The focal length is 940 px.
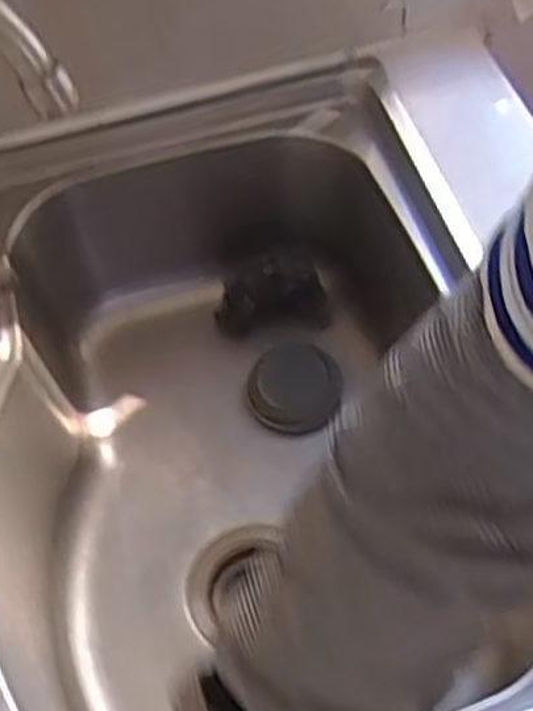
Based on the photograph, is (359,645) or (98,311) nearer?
(359,645)

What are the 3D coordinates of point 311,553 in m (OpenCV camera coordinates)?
(0.017, 0.075, 0.350)

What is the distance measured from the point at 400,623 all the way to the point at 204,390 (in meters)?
0.535

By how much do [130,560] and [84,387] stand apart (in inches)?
6.96

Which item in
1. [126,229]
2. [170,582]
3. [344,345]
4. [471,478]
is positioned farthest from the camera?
[344,345]

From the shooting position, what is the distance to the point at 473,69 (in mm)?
833

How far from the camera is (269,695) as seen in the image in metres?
0.348

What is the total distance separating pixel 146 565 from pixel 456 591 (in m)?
0.442

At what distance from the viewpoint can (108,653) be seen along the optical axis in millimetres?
706

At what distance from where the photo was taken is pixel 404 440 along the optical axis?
336 mm

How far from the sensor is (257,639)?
0.353 metres

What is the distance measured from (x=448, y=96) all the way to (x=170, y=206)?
0.257 metres

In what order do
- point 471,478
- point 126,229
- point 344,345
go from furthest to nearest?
point 344,345 > point 126,229 > point 471,478

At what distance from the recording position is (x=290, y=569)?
0.352 metres

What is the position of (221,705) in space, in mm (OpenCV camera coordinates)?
(-18, 138, 361)

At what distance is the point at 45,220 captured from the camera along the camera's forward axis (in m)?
0.800

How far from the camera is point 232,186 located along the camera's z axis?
0.853 m

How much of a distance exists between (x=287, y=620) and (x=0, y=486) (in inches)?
19.17

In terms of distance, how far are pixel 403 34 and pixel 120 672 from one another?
573 mm

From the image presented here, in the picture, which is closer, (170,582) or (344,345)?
(170,582)

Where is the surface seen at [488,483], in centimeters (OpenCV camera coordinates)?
(7.8, 4.5, 32.8)

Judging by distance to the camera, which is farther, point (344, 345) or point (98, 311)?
point (344, 345)

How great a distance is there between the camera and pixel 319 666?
1.137 ft
